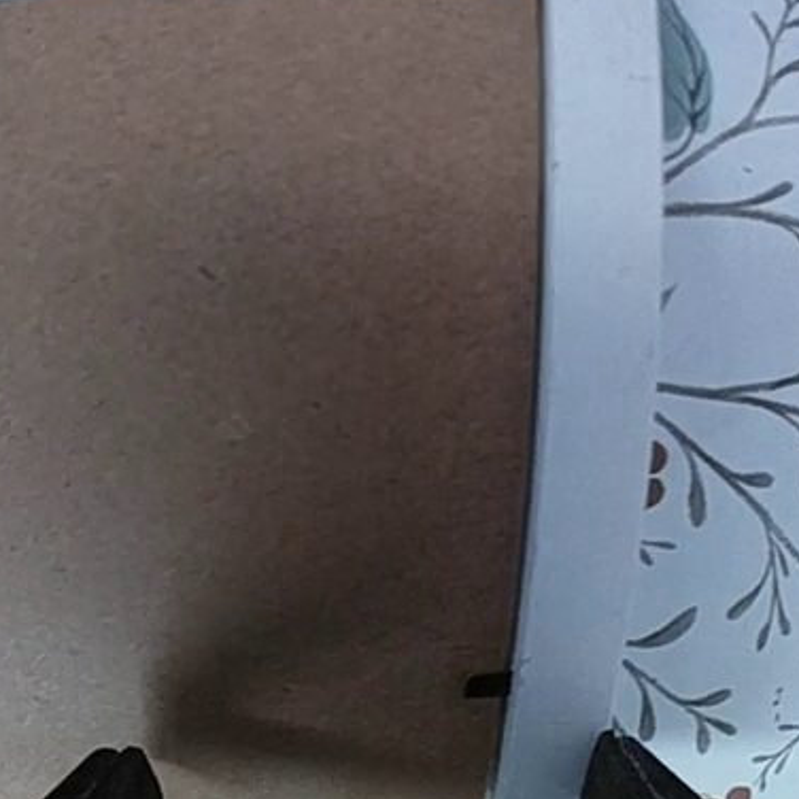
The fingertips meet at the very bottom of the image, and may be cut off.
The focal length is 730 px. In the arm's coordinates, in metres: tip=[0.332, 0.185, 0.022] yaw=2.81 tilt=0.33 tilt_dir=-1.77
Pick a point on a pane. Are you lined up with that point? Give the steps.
Pane: at (103, 317)
Where the gripper would land: (367, 743)
Error right in the image ≈ -0.036 m
Error up in the image ≈ 0.066 m
Image right, in the arm's axes = (cos(yaw), sin(yaw)) = (cos(2.81), sin(2.81)) = (-0.946, 0.326)
Image up, in the arm's axes = (-sin(yaw), cos(yaw)) = (-0.326, -0.946)
Move = error right × image right + error up × image up = -0.036 × (-0.946, 0.326) + 0.066 × (-0.326, -0.946) = (0.013, -0.074) m
New position = tip + move = (0.332, 0.185) + (0.013, -0.074) = (0.345, 0.111) m
Length of the move = √(0.013² + (-0.074)²) = 0.075 m
Lined up (within 0.02 m)? 0.075 ≥ 0.02, so no
